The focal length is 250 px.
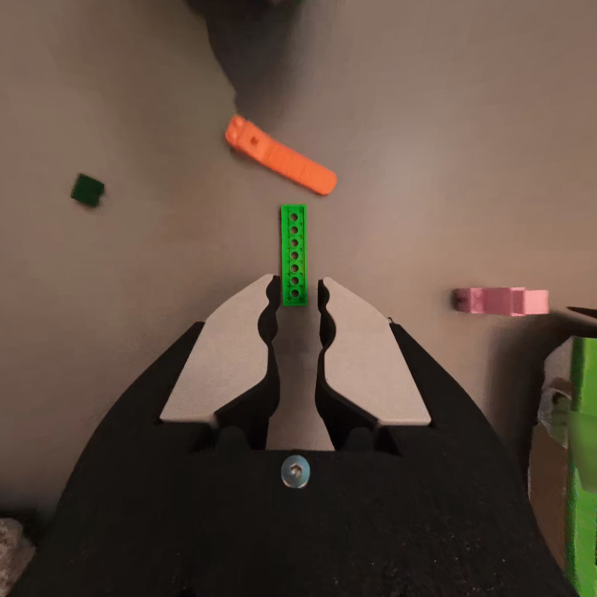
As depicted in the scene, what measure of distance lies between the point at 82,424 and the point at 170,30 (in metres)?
0.255

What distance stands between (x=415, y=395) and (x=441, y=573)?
0.036m

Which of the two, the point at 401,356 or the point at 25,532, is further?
the point at 25,532

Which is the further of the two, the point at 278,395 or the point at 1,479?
the point at 1,479

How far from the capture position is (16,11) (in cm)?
15.0

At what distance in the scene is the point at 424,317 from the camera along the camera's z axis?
0.169 meters

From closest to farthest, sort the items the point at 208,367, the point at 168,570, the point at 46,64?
the point at 168,570, the point at 208,367, the point at 46,64

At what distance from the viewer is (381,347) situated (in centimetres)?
8.3

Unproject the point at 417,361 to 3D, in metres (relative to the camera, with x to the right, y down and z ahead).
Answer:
(0.037, 0.020, 0.079)

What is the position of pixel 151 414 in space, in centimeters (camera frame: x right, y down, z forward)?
(-3.7, 2.9, 6.3)

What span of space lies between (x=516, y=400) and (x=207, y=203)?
0.248 metres

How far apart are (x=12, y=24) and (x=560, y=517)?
0.428 meters

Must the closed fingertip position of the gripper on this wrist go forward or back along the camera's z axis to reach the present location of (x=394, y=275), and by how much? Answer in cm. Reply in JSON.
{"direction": "forward", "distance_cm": 2.4}

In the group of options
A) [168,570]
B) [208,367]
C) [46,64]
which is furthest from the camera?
[46,64]

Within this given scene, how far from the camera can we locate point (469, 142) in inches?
6.47

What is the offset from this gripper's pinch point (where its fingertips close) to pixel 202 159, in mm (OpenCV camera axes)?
(-61, -78, 16)

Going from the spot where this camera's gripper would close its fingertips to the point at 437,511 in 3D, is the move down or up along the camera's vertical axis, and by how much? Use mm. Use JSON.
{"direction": "down", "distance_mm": 47}

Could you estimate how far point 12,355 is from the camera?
0.525 feet

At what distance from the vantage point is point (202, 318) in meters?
0.164

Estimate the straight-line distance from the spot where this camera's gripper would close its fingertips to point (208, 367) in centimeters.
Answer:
7.9

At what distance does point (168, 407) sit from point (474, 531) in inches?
2.68

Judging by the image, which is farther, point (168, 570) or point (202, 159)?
point (202, 159)

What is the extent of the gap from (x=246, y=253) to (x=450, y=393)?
13.3 cm

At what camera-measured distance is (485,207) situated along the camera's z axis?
0.548 ft

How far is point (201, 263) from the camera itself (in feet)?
0.531

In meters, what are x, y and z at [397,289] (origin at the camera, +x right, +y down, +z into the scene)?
(0.066, -0.006, 0.168)

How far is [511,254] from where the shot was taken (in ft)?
0.554
